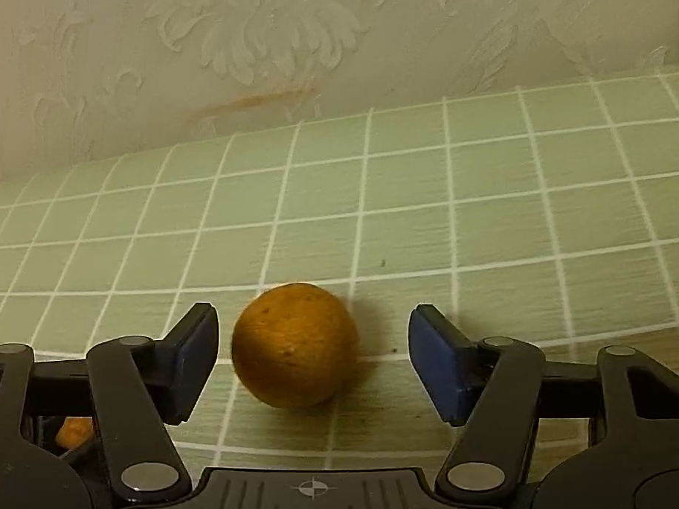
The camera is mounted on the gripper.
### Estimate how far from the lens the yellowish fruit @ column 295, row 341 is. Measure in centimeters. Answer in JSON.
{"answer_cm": 15}

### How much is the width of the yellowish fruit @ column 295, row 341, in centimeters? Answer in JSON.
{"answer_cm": 4}

